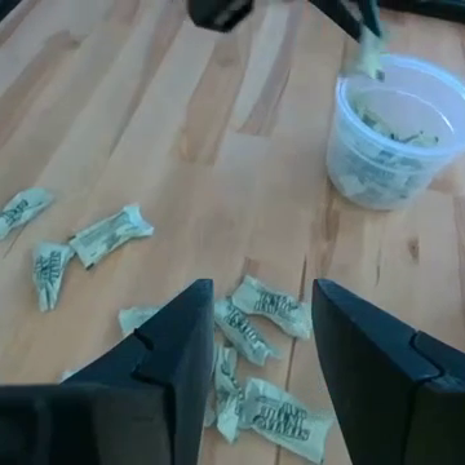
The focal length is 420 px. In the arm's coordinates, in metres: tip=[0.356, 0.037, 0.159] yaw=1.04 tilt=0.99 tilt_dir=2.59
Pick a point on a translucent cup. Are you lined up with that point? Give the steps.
Translucent cup: at (382, 169)
Where the gripper would land if lowered straight down: (239, 430)
Error right in the image ≈ 0.099 m
Error up in the image ≈ 0.161 m
Image right, in the arm's axes = (cos(yaw), sin(yaw)) = (cos(1.04), sin(1.04)) = (0.506, 0.862)
Image up, in the arm's axes = (-sin(yaw), cos(yaw)) = (-0.862, 0.506)
Move = error right × image right + error up × image up = 0.099 × (0.506, 0.862) + 0.161 × (-0.862, 0.506) = (-0.089, 0.167) m
Target = tip + move = (0.356, 0.037) + (-0.089, 0.167) = (0.267, 0.204) m
Distance to move = √((-0.089)² + 0.167²) = 0.189 m
Lined up (within 0.02 m)? 0.189 ≥ 0.02, so no
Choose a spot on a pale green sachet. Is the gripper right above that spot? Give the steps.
Pale green sachet: at (23, 207)
Where the gripper would land if lowered straight down: (239, 430)
Error right in the image ≈ -0.162 m
Error up in the image ≈ 0.148 m
Image right, in the arm's axes = (cos(yaw), sin(yaw)) = (cos(1.04), sin(1.04)) = (0.506, 0.862)
Image up, in the arm's axes = (-sin(yaw), cos(yaw)) = (-0.862, 0.506)
Move = error right × image right + error up × image up = -0.162 × (0.506, 0.862) + 0.148 × (-0.862, 0.506) = (-0.210, -0.065) m
Target = tip + move = (0.356, 0.037) + (-0.210, -0.065) = (0.146, -0.028) m
Distance to move = √((-0.210)² + (-0.065)²) = 0.220 m
Lined up (within 0.02 m)? 0.220 ≥ 0.02, so no
